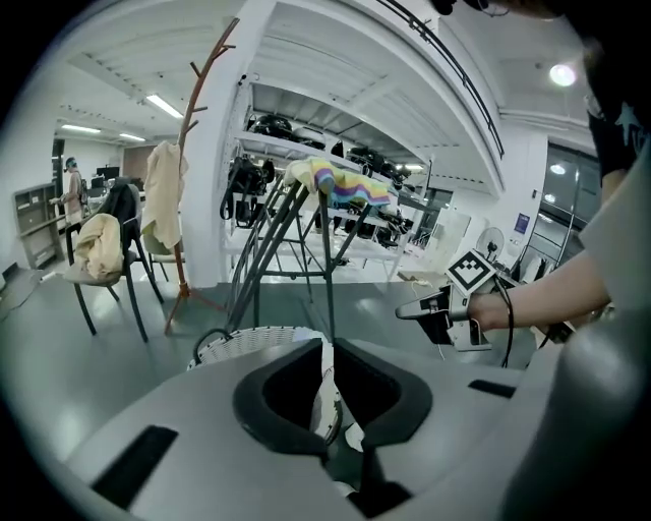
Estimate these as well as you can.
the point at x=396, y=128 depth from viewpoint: 242 centimetres
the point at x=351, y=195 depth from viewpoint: 42 centimetres
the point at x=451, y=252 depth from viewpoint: 358 centimetres
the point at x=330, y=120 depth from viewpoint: 119 centimetres
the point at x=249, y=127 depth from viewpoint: 118 centimetres
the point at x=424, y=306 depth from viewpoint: 25 centimetres
